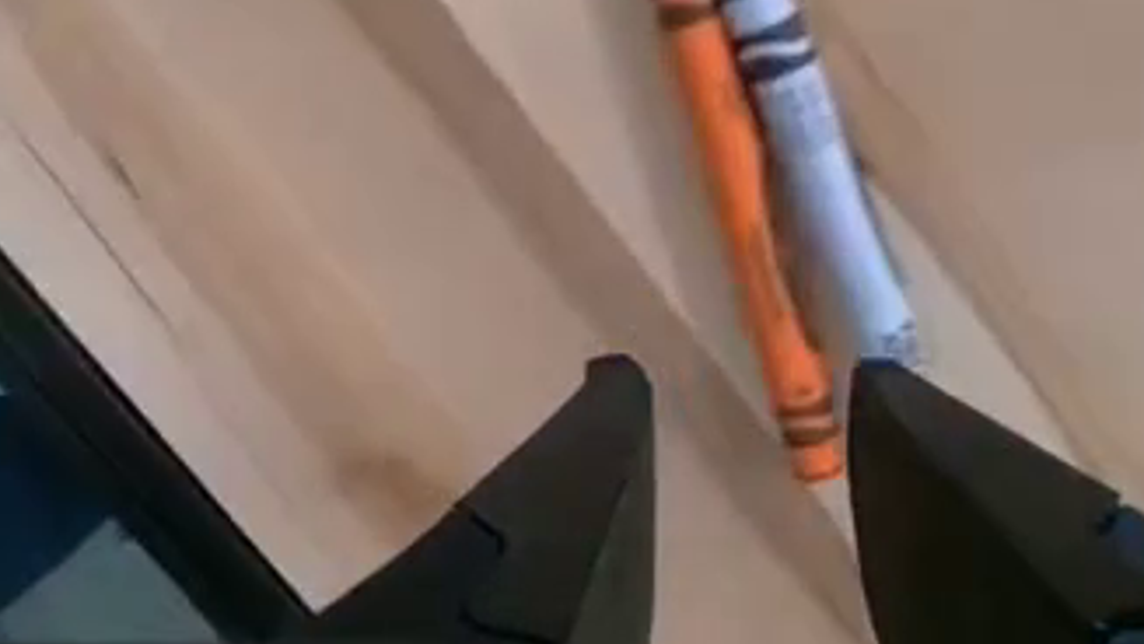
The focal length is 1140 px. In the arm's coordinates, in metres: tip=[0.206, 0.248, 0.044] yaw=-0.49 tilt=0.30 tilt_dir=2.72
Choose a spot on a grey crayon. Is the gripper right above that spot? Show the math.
Grey crayon: pixel (820, 162)
Spot straight below the gripper: (840, 237)
Offset right in the picture ≈ -0.003 m
Offset up in the picture ≈ 0.010 m
Picture right, in the arm's axes = (cos(yaw), sin(yaw)) = (cos(-0.49), sin(-0.49)) = (0.882, -0.471)
Picture up, in the arm's axes = (-sin(yaw), cos(yaw)) = (0.471, 0.882)
Move = offset right × picture right + offset up × picture up = -0.003 × (0.882, -0.471) + 0.010 × (0.471, 0.882) = (0.002, 0.010) m
Target = tip + move = (0.206, 0.248) + (0.002, 0.010) = (0.208, 0.258) m
Distance to move = √(0.002² + 0.010²) = 0.010 m
Lined up (within 0.02 m)? 0.010 < 0.02, so yes
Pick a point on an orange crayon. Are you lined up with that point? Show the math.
Orange crayon: pixel (725, 162)
Spot straight below the gripper: (840, 237)
Offset right in the picture ≈ -0.015 m
Offset up in the picture ≈ 0.009 m
Picture right, in the arm's axes = (cos(yaw), sin(yaw)) = (cos(-0.49), sin(-0.49)) = (0.882, -0.471)
Picture up, in the arm's axes = (-sin(yaw), cos(yaw)) = (0.471, 0.882)
Move = offset right × picture right + offset up × picture up = -0.015 × (0.882, -0.471) + 0.009 × (0.471, 0.882) = (-0.009, 0.015) m
Target = tip + move = (0.206, 0.248) + (-0.009, 0.015) = (0.197, 0.263) m
Distance to move = √((-0.009)² + 0.015²) = 0.017 m
Lined up (within 0.02 m)? 0.017 < 0.02, so yes
